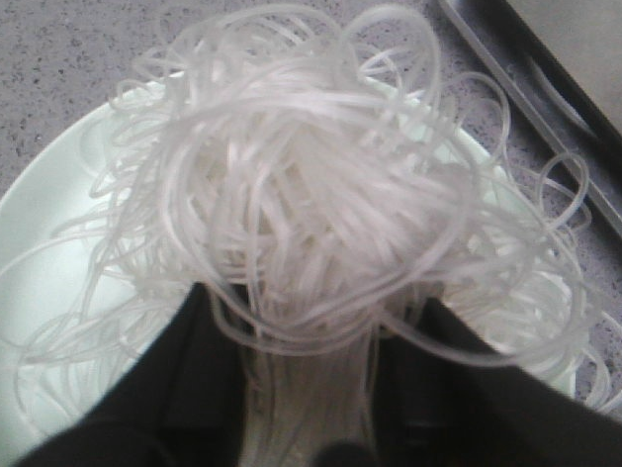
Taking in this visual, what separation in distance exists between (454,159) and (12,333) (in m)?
0.156

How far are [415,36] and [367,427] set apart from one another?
0.181m

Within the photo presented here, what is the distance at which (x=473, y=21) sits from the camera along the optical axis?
20.7 centimetres

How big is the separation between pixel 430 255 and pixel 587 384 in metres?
0.098

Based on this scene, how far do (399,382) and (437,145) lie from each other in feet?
0.335

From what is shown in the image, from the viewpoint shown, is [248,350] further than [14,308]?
No

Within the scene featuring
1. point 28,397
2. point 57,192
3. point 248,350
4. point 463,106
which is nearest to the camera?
point 248,350

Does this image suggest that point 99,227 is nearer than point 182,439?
No

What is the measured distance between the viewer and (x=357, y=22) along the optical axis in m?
0.223

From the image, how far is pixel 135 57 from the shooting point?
21.2cm

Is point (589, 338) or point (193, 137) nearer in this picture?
point (193, 137)

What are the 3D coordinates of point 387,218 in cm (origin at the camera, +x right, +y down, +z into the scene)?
(1.7, -0.3, 10.9)

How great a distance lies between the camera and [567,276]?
0.559 feet

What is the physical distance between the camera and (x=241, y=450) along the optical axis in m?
0.102

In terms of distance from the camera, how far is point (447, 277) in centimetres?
11.6

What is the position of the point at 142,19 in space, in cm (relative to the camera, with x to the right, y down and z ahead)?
(-7.8, -9.9, 22.2)

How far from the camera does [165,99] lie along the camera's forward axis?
0.176 metres

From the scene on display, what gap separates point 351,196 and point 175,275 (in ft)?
0.193

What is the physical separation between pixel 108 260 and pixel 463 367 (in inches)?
4.66

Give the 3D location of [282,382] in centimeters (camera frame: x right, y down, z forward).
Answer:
(-0.6, 3.1, 10.3)

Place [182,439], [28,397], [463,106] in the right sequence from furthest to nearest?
[463,106], [28,397], [182,439]

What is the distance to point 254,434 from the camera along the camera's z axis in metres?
0.106

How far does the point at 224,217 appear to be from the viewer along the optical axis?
11.1cm
